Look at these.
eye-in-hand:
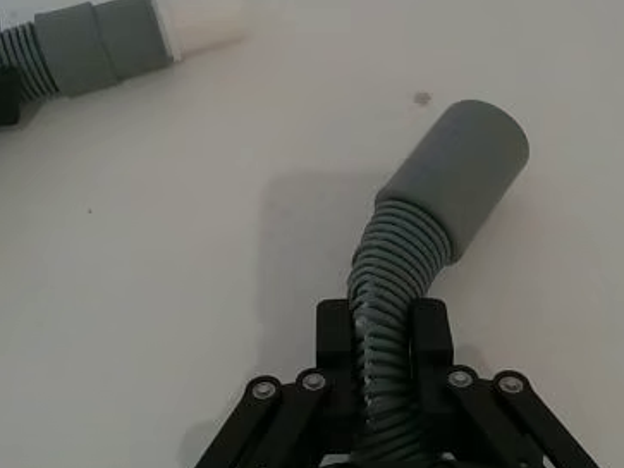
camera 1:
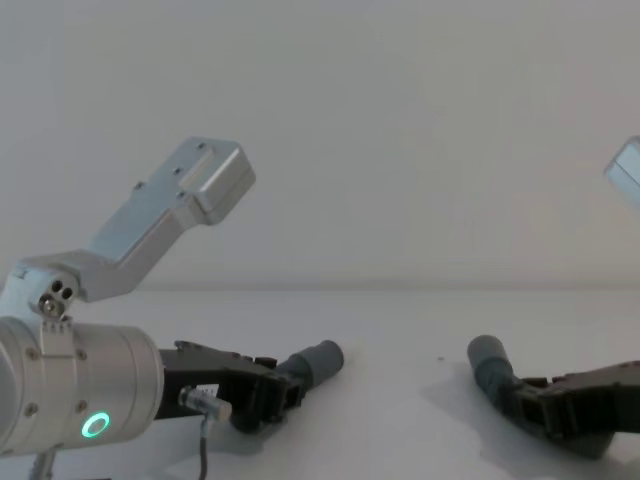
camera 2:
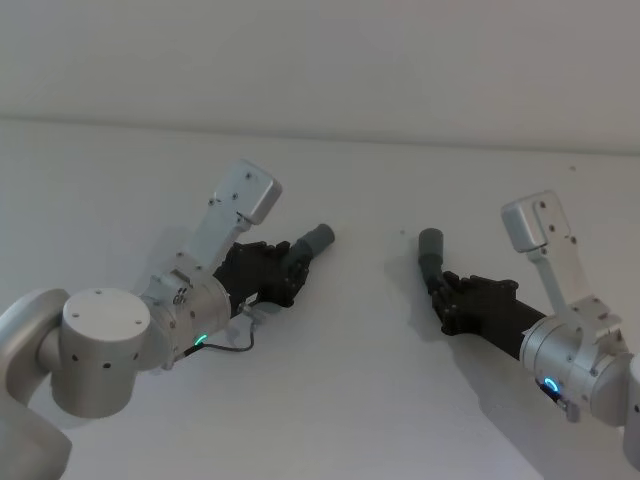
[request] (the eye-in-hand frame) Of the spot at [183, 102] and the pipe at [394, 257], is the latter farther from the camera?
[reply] No
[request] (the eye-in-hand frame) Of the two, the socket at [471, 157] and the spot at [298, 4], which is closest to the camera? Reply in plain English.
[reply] The socket at [471, 157].
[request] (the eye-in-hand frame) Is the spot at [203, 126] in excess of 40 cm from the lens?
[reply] No
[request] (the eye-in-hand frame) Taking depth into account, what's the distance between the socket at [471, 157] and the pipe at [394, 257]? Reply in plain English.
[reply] Looks like 3.1 cm.
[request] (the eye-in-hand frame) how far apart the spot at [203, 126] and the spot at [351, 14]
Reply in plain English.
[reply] 6.3 cm or so.
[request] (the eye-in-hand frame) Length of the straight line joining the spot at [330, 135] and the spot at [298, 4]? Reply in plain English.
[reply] Approximately 5.8 cm.
